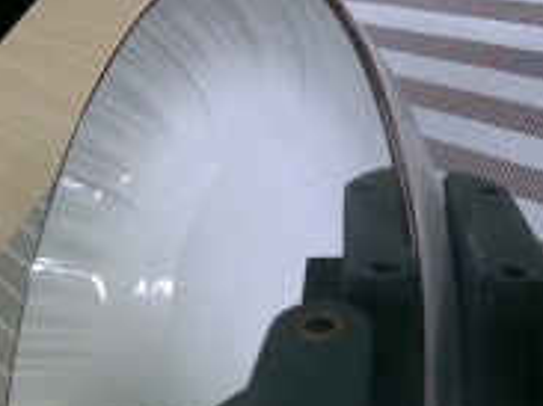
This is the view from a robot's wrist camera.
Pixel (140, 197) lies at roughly 21.0 cm from the camera.
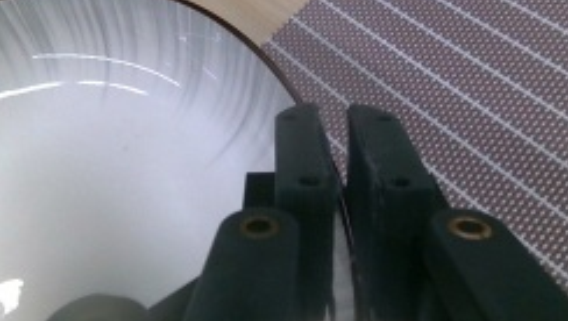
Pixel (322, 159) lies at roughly 8.5 cm from the camera.
